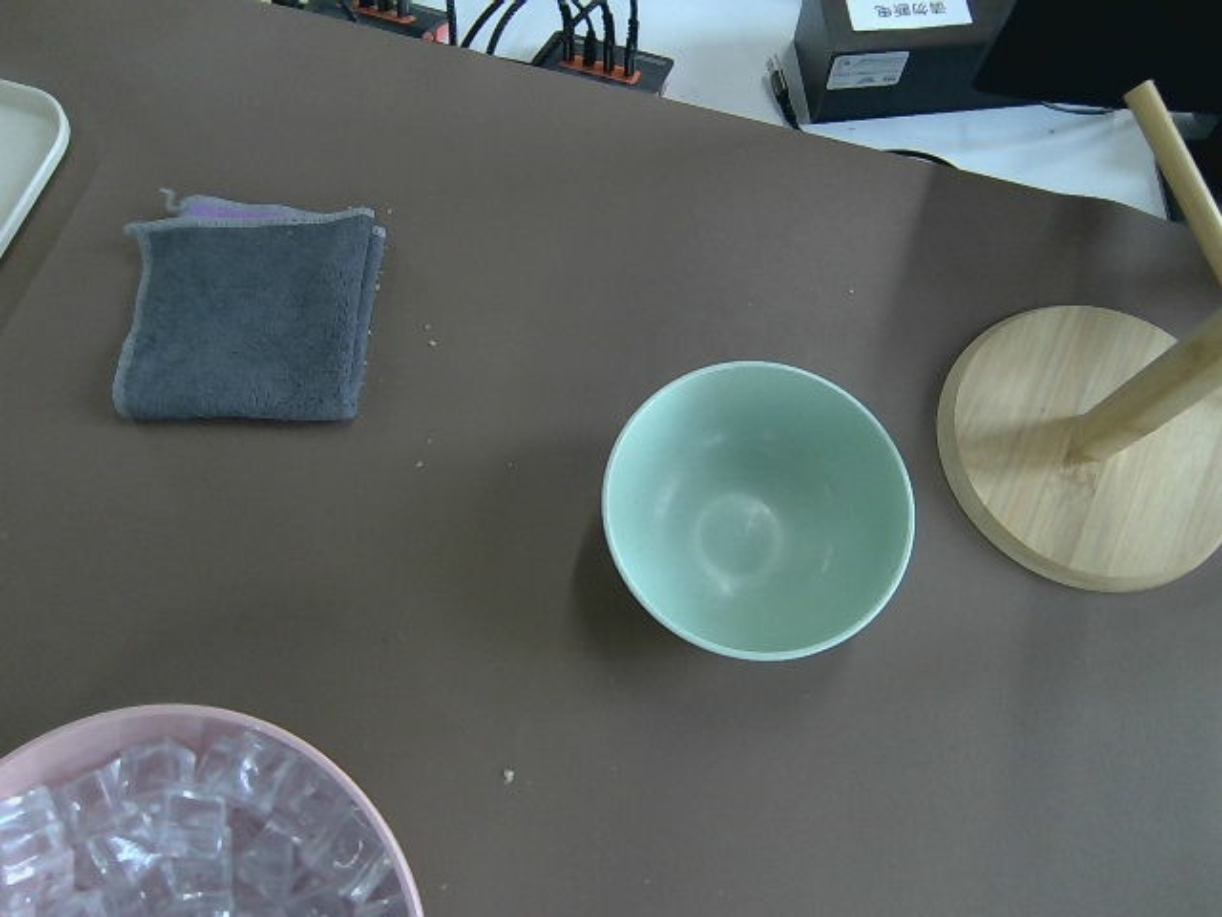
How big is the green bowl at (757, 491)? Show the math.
Real size: about 13.4 cm
Opposite edges: (602, 510), (913, 510)
Size in pixels = 913 - 602 = 311 px
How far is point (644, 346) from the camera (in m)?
0.471
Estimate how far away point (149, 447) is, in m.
0.454
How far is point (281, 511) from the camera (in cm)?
44.2
